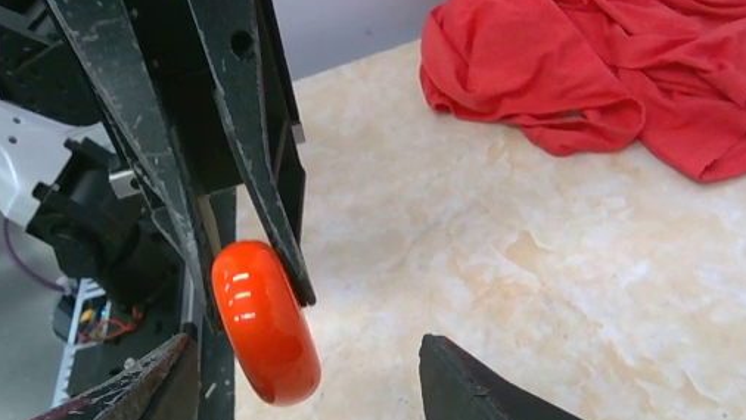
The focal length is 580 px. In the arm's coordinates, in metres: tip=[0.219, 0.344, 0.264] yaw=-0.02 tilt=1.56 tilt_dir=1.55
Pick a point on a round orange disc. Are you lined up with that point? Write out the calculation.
Round orange disc: at (263, 317)
Where the gripper would land if lowered vertically: (318, 359)
Error right in the picture ≈ -0.011 m
Error up in the picture ≈ 0.006 m
Picture right, in the arm's axes = (cos(yaw), sin(yaw)) = (cos(-0.02), sin(-0.02)) = (1.000, -0.020)
Picture up, in the arm's axes = (-sin(yaw), cos(yaw)) = (0.020, 1.000)
Move = error right × picture right + error up × picture up = -0.011 × (1.000, -0.020) + 0.006 × (0.020, 1.000) = (-0.011, 0.006) m
Target = tip + move = (0.219, 0.344) + (-0.011, 0.006) = (0.208, 0.350) m
Length of the move = √((-0.011)² + 0.006²) = 0.013 m
Lined up (within 0.02 m)? 0.013 < 0.02, so yes
